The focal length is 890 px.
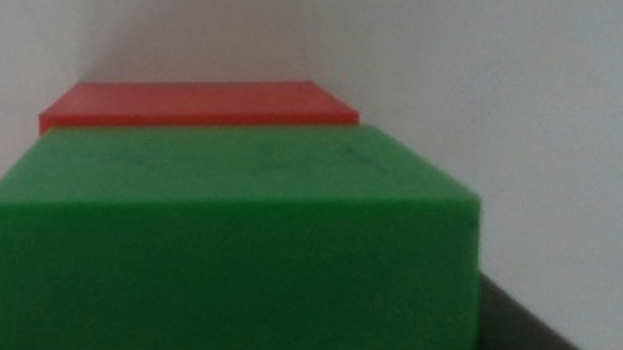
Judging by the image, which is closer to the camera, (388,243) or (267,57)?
(388,243)

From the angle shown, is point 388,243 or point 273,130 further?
point 273,130

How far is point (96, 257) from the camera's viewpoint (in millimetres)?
90

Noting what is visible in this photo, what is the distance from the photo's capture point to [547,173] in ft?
0.648

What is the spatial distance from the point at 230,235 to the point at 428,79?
10.6 centimetres

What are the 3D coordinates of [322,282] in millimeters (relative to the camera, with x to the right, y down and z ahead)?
(1, 11, 95)

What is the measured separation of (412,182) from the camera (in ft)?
0.349

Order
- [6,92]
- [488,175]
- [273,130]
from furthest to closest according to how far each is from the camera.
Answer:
[488,175]
[6,92]
[273,130]

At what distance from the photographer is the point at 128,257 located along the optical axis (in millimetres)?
91

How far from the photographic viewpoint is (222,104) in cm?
15.8

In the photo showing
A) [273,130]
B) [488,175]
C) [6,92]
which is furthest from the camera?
[488,175]

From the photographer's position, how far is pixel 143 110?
6.03 inches

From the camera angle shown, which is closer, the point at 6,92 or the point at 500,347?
the point at 500,347

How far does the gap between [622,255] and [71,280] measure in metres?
0.145

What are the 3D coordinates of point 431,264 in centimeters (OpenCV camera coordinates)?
(1.3, 0.9, 9.8)

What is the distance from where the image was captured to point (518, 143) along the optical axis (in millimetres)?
195

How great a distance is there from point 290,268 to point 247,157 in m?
0.031

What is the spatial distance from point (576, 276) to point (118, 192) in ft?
0.438

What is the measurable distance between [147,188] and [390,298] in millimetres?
28

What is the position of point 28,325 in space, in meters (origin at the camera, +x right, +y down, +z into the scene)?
(-0.029, 0.016, 0.090)

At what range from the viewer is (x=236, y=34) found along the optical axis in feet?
0.593

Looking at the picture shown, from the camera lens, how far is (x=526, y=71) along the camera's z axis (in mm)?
193
